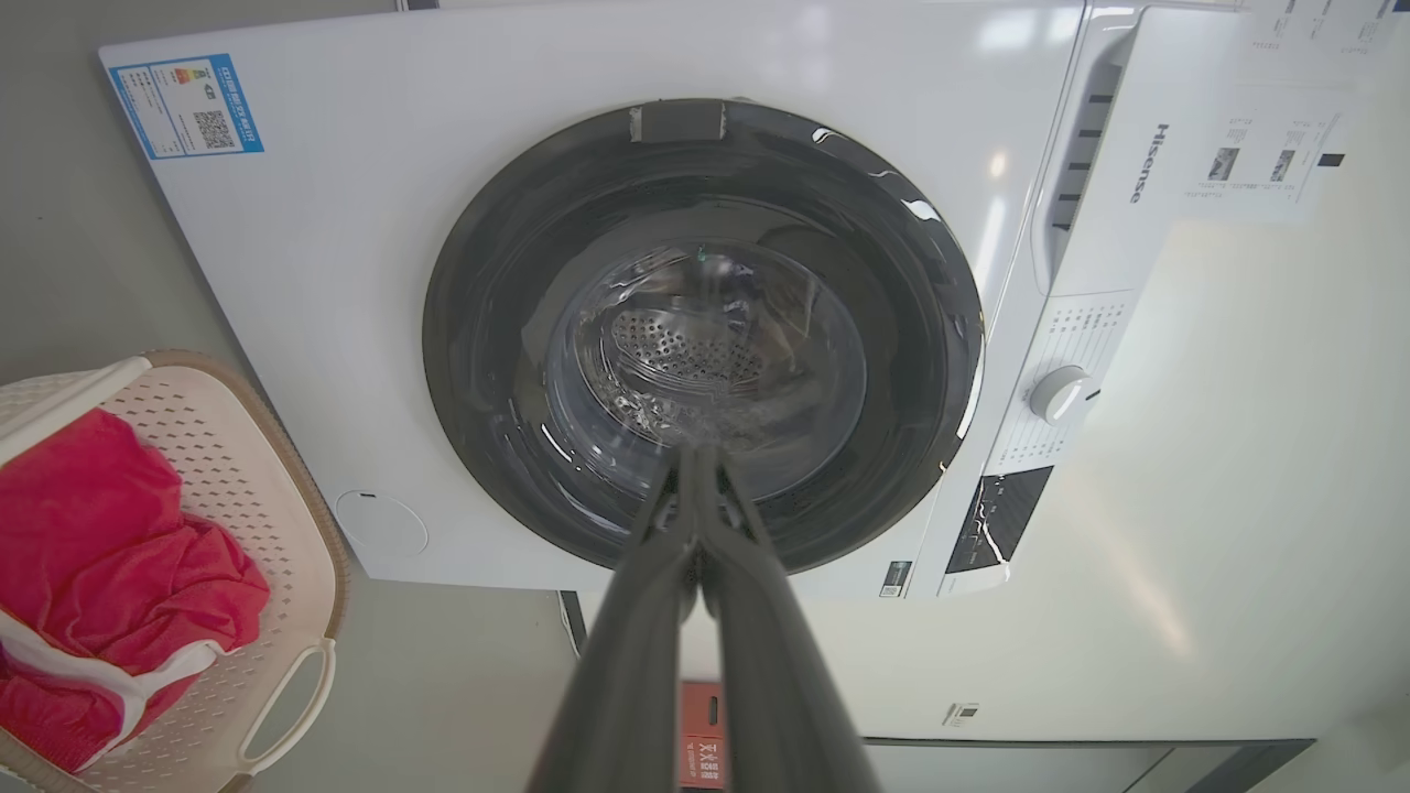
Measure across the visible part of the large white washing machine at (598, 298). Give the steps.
Actual size ≈ 89.5 cm
Edge pixels: (217, 298), (1136, 298)
Size in pixels = 1136 − 217 = 919 px
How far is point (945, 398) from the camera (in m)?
0.531
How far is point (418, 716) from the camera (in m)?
0.956
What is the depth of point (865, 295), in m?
0.480
